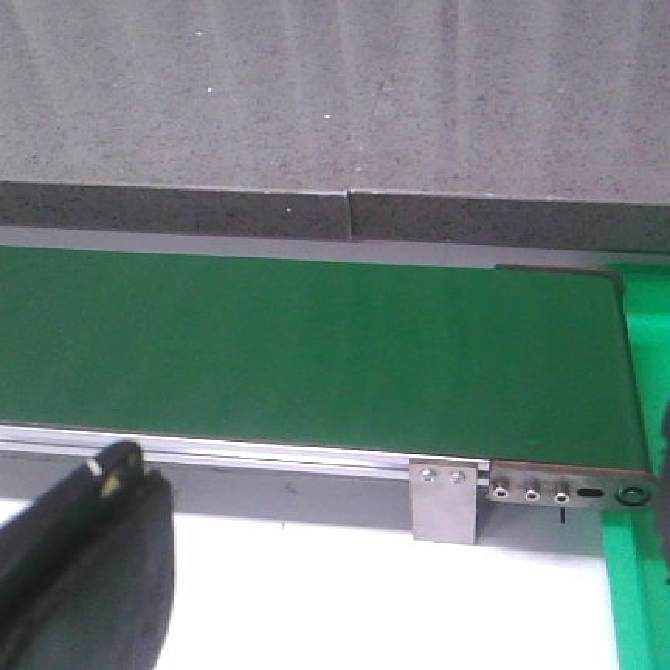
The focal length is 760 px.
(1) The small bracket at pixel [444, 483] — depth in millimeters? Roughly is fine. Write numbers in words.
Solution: Three hundred eighty-two millimetres.
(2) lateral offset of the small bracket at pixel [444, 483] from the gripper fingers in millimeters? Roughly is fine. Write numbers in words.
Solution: Right twenty-one millimetres.
